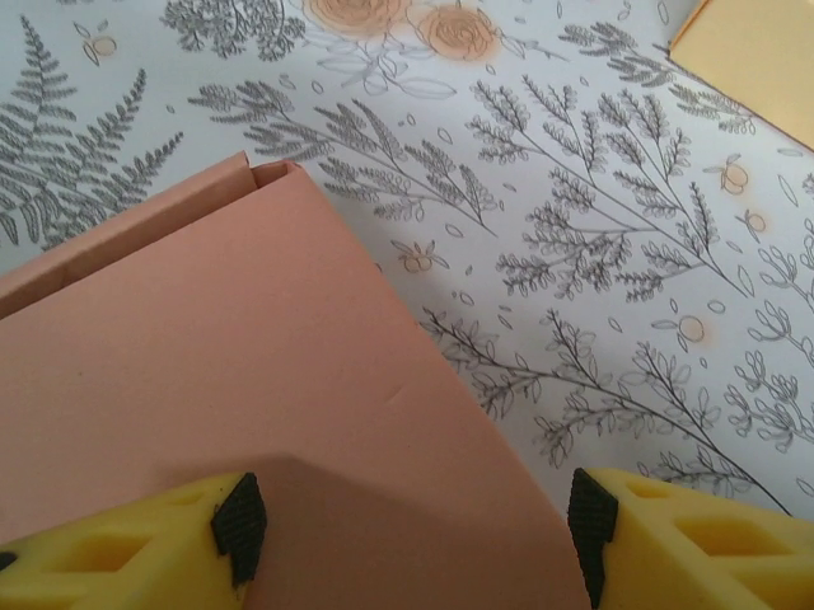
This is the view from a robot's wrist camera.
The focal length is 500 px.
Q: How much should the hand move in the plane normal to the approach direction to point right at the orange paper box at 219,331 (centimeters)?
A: left 4.1 cm, up 2.2 cm
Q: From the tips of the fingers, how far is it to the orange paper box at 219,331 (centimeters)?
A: 5.2 cm
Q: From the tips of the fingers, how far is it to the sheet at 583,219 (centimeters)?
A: 11.9 cm
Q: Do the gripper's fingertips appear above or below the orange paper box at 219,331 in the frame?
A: below
